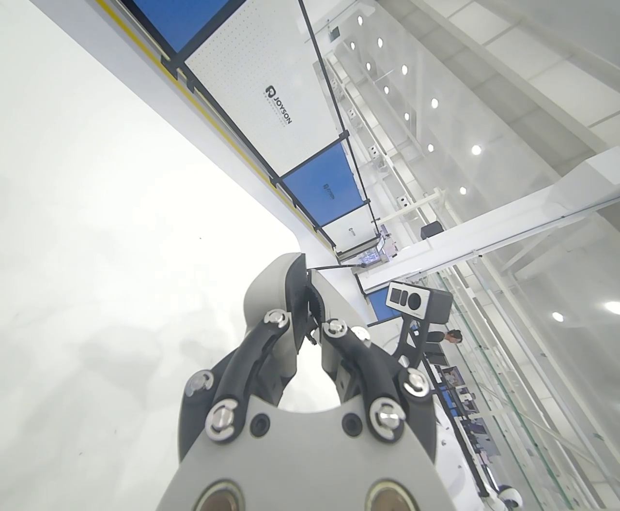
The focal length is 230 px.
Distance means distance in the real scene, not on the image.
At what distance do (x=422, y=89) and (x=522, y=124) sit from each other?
2.23 m

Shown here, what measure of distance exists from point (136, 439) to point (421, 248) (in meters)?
4.38

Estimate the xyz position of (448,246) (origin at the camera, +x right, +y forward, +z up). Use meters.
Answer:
(2.403, 3.664, 0.402)

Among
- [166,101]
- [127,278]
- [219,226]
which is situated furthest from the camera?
[166,101]

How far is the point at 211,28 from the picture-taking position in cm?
137.6

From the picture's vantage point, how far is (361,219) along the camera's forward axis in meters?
3.60

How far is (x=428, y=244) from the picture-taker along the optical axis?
3.85m

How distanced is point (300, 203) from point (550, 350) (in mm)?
5447

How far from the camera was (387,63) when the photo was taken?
498.6cm

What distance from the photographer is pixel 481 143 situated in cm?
382.1

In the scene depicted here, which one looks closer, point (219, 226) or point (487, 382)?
point (219, 226)

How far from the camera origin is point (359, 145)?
5.95m

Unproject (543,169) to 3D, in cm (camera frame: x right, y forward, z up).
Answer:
(348.1, 307.4, 147.6)

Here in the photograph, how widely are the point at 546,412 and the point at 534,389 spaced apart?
425 millimetres

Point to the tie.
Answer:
(323, 266)

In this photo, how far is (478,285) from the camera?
196.36 inches

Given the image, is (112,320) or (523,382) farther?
(523,382)

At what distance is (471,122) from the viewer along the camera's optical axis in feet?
12.54
